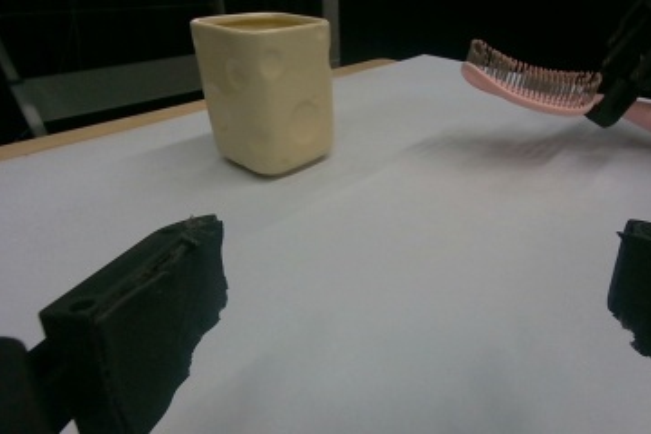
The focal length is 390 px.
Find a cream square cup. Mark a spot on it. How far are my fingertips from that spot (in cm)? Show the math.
Where the fingertips would meet: pixel (413, 243), depth ≈ 11.4 cm
Cream square cup: pixel (261, 49), depth ≈ 25.7 cm
Forward = object depth − fingertip depth = 25.7 − 11.4 = 14.3 cm
Right of the fingertips ≈ -8.7 cm
Down from the fingertips ≈ -11.8 cm
Total distance = √(forward² + right² + down²) = √(14.3² + (-8.7)² + (-11.8)²) = 20.5 cm
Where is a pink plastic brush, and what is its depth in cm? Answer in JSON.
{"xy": [556, 93], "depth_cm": 32.0}
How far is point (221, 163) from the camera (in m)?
0.337
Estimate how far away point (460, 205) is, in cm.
29.3
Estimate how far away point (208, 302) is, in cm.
8.4
